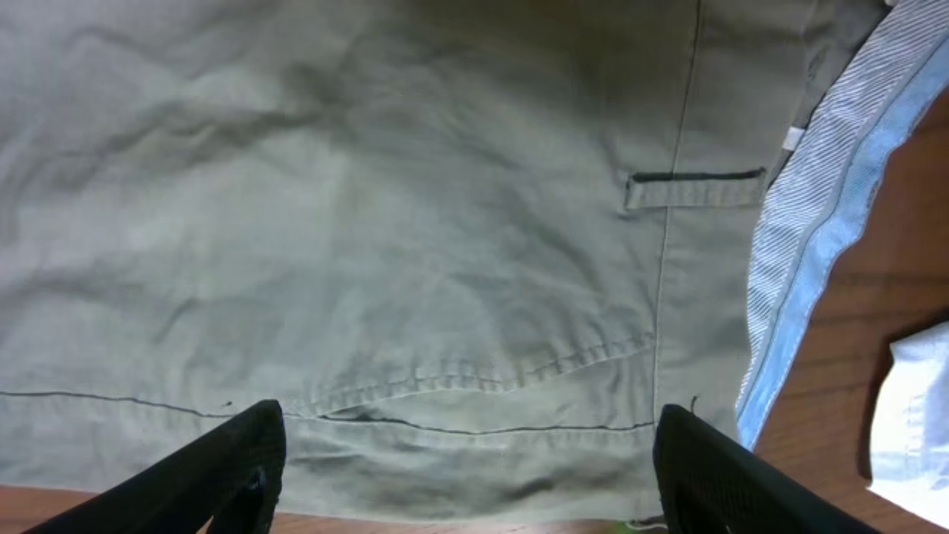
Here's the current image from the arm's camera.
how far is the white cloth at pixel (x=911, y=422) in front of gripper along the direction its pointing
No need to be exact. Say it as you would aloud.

nine centimetres

